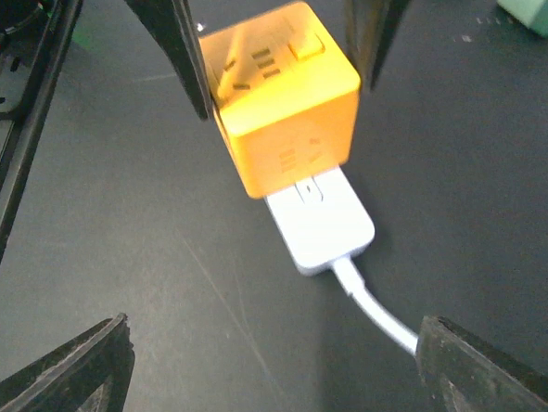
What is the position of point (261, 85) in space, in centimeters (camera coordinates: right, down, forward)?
(-0.5, -4.6, 14.1)

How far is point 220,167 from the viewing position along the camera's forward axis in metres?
0.237

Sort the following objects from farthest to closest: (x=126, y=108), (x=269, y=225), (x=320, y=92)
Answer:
(x=126, y=108), (x=269, y=225), (x=320, y=92)

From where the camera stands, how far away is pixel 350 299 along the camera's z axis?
7.81 inches

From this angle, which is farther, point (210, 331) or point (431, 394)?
point (210, 331)

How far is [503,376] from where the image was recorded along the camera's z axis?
6.2 cm

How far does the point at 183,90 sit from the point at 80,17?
13.4cm

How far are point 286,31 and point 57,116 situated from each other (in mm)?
203

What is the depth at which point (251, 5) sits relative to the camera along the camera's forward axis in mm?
297

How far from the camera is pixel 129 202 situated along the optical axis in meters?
0.232

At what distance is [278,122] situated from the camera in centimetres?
13.7

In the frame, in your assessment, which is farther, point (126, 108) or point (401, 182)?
point (126, 108)

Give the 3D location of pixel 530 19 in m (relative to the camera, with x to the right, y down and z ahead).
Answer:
(0.178, -0.129, 0.255)

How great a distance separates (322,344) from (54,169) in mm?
211

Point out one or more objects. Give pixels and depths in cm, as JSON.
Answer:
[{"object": "socket", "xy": [277, 98], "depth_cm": 13.8}, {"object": "white plug", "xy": [322, 224], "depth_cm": 18.3}]

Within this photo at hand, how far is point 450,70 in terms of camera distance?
0.838ft

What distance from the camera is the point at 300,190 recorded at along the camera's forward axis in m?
0.189

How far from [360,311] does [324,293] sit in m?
0.021
